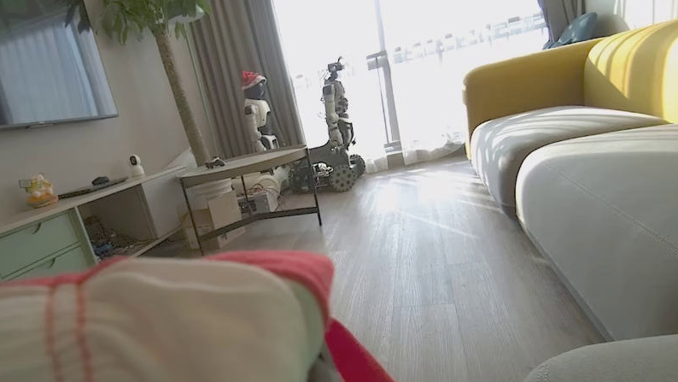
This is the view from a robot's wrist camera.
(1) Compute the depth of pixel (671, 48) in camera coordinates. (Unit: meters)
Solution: 1.73m
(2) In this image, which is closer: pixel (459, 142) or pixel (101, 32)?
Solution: Pixel (101, 32)
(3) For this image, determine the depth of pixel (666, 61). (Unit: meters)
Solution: 1.77m
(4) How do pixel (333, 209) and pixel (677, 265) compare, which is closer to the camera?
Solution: Pixel (677, 265)
